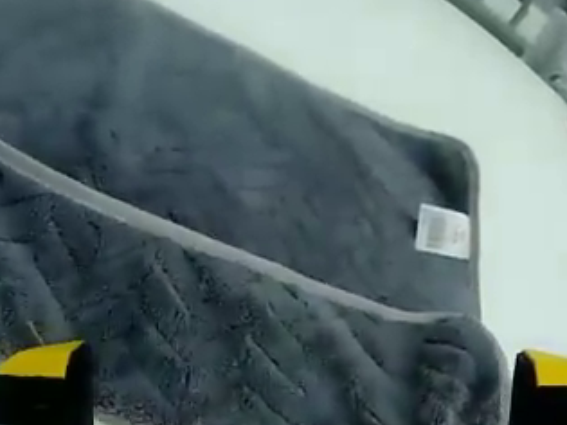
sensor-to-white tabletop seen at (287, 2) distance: 37 cm
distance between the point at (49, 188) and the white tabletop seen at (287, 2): 33 cm
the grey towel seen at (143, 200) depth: 17 cm
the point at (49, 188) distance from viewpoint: 15 cm
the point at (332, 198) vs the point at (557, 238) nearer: the point at (332, 198)
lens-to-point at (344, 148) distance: 25 cm
